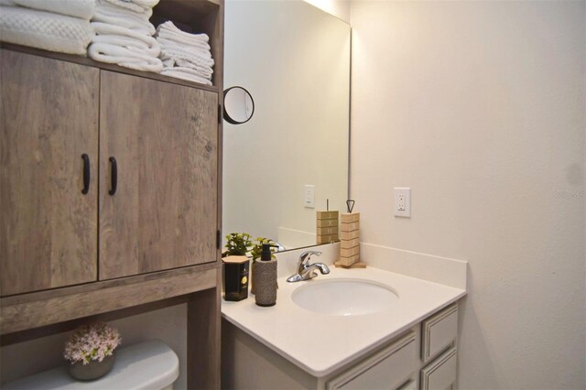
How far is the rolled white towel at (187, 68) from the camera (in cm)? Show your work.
Endpoints: (163, 67), (213, 71)
Actual span: about 14.7 cm
Span in the image = sqrt((213 - 163)^2 + (71 - 67)^2) = 50 px
Focal length: about 310 px
Distance = focal length * actual span / span in the image = 310 * 14.7 / 50 = 91.1 cm
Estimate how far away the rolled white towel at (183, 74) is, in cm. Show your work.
Endpoints: (161, 71), (212, 82)
Actual span: about 15.0 cm
Span in the image = sqrt((212 - 161)^2 + (82 - 71)^2) = 52 px
Distance = focal length * actual span / span in the image = 310 * 15.0 / 52 = 89.4 cm
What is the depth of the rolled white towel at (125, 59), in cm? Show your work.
Endpoints: (88, 49), (162, 66)
Actual span: about 19.2 cm
Span in the image = sqrt((162 - 88)^2 + (66 - 49)^2) = 76 px
Distance = focal length * actual span / span in the image = 310 * 19.2 / 76 = 78.3 cm
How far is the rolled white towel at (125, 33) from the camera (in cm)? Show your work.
Endpoints: (91, 24), (157, 42)
Actual span: about 17.0 cm
Span in the image = sqrt((157 - 91)^2 + (42 - 24)^2) = 68 px
Distance = focal length * actual span / span in the image = 310 * 17.0 / 68 = 77.5 cm
